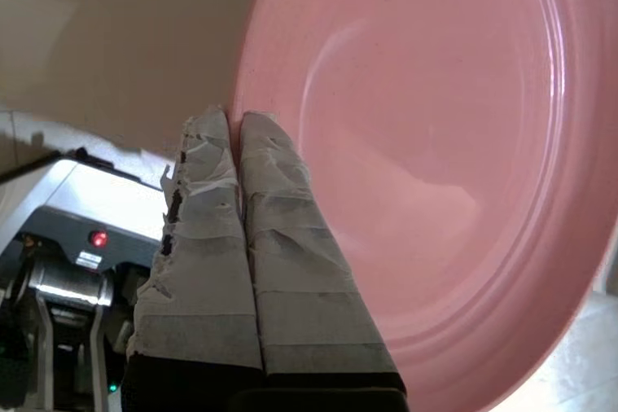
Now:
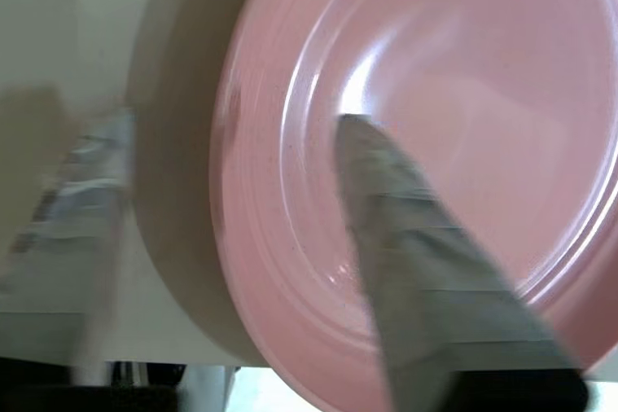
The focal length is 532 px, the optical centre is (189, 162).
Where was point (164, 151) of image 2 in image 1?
[209, 36]
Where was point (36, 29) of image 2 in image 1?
out of view
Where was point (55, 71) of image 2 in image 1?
out of view
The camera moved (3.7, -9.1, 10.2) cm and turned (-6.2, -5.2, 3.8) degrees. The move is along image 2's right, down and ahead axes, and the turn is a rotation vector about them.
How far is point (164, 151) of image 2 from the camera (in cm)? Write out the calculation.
Match in image 1: (209, 36)
Lens distortion: small
Corrected for the turn = (209, 36) rotated by (6.2, 5.2, -3.8) degrees = (248, -31)
Disparity in y = -31 - 151 = -182 px
Pixels from centre = -31 - 162 = -193 px
Depth = (focal length × move down - pixels from centre × move ahead) / disparity = (532 × (-9.1) - (-193) × 10.2) / (-182) = (-4841.2 - (-1968.6)) / (-182) = -2872.6 / (-182) = 15.8 cm
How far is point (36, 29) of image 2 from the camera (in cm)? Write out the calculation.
Match in image 1: out of view, so can't triangulate
Depth ≈ 13.9 cm
